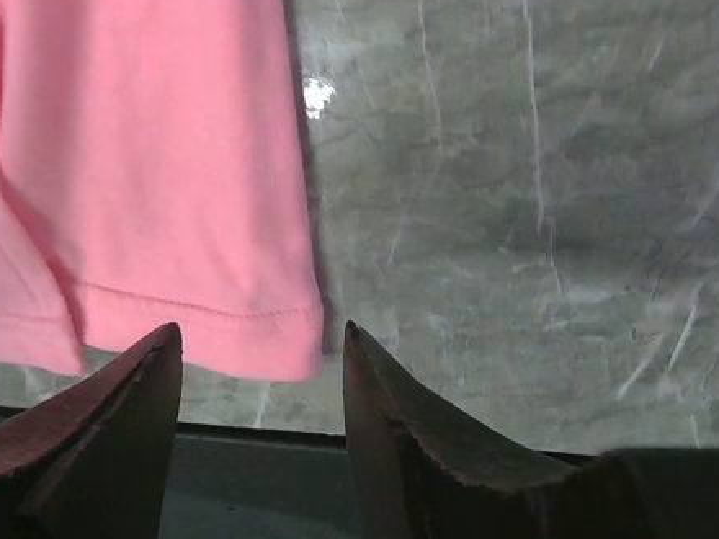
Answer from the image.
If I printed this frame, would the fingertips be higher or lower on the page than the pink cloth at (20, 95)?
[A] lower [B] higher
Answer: A
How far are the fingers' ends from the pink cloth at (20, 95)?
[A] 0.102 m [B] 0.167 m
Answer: A
